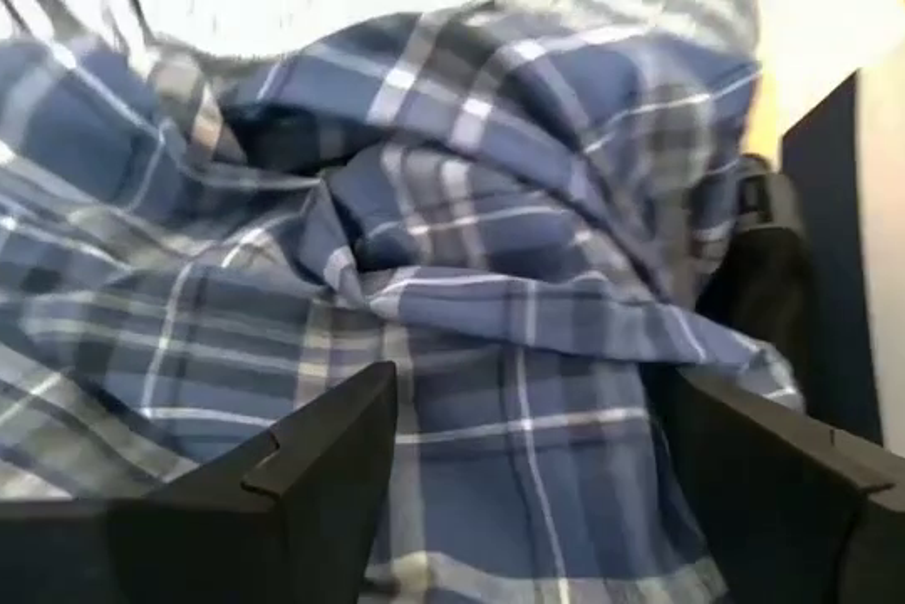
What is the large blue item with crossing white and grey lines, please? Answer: A plaid shirt
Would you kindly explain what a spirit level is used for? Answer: A spirit level is used to check whether a surface is perfectly horizontal or vertical.
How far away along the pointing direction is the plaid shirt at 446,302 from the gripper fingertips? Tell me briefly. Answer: About 0.7 centimetres along the axis.
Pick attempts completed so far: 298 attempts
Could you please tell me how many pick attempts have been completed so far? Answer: So far, 298 pick attempts have been completed.
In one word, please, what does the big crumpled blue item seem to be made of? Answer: Fabric
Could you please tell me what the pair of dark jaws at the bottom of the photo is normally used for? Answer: Gripping and holding things
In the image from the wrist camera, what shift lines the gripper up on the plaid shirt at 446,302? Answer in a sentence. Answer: The move is 1.7 centimetres left and 1.7 centimetres up.
